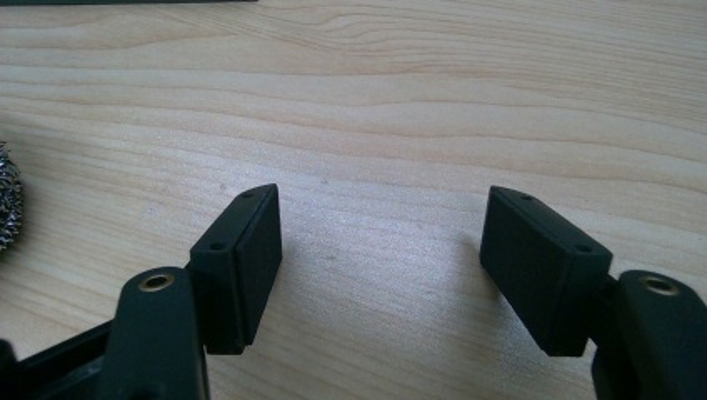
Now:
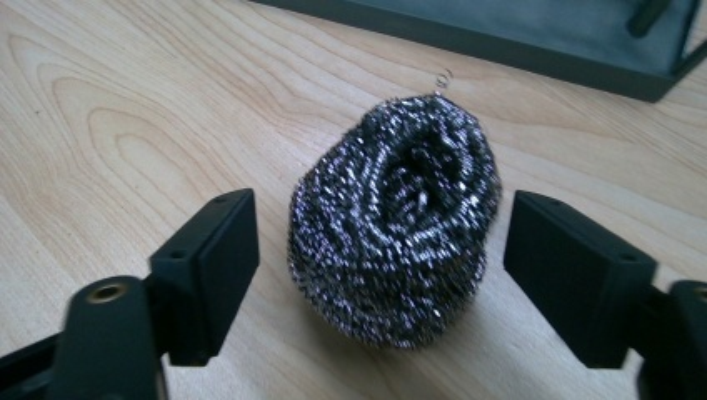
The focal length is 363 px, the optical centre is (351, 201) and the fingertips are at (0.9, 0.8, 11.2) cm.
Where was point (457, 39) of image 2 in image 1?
out of view
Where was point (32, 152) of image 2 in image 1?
out of view
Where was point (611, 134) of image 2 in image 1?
[216, 33]
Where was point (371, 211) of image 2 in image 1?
out of view
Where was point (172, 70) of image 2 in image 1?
out of view
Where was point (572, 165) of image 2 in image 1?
[179, 67]
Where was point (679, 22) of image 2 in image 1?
out of view
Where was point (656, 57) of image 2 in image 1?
out of view
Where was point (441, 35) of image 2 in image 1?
out of view
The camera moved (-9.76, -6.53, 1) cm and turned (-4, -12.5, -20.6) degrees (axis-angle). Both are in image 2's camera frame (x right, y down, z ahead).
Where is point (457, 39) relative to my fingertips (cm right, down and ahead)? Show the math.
Match in image 1: out of view, so can't triangulate
Estimated depth ≈ 16.0 cm
Right of the camera = (x - centre x) * depth / focal length = (457 - 351) * 16.0 / 363 = 4.7 cm
Down from the camera = (y - centre y) * depth / focal length = (39 - 201) * 16.0 / 363 = -7.1 cm
Offset = (right, down, depth) - fingertips = (4.7, -7.1, 16.0) - (0.9, 0.8, 11.2) = (3.8, -7.9, 4.8) cm
Between the fingers? no
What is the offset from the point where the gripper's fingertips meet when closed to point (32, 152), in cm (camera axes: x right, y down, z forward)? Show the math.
Match in image 1: out of view, so can't triangulate
Estimated depth ≈ 15.1 cm
Right of the camera = (x - centre x) * depth / focal length = (32 - 351) * 15.1 / 363 = -13.3 cm
Down from the camera = (y - centre y) * depth / focal length = (152 - 201) * 15.1 / 363 = -2.0 cm
Offset = (right, down, depth) - fingertips = (-13.3, -2.0, 15.1) - (0.9, 0.8, 11.2) = (-14.2, -2.8, 3.9) cm
Between the fingers? no
